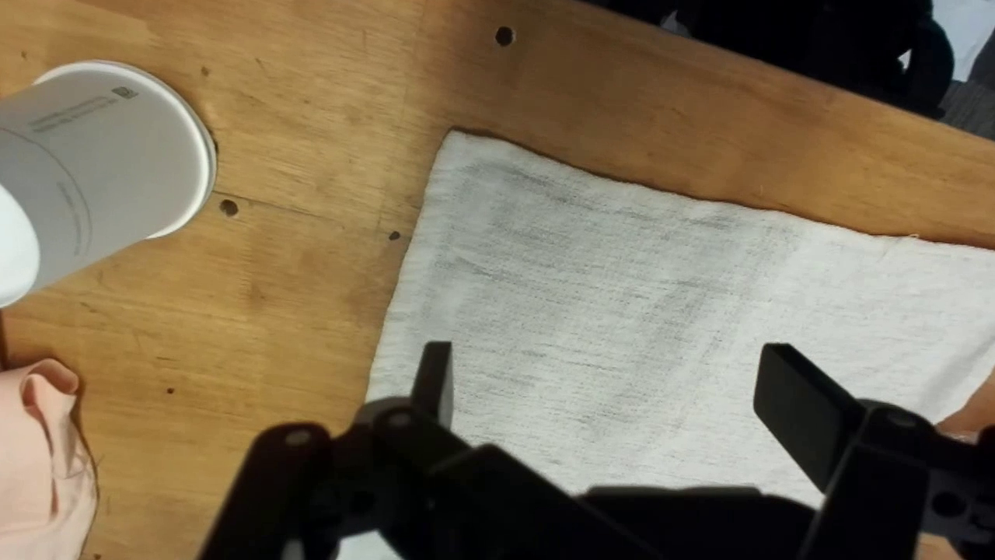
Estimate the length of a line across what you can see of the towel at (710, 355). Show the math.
True size ≈ 38.9 cm
Edge pixels: (396, 285), (956, 410)
Apparent size = sqrt((956 - 396)^2 + (410 - 285)^2) = 574 px
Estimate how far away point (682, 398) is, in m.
0.386
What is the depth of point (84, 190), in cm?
21.4
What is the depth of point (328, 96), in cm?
29.0
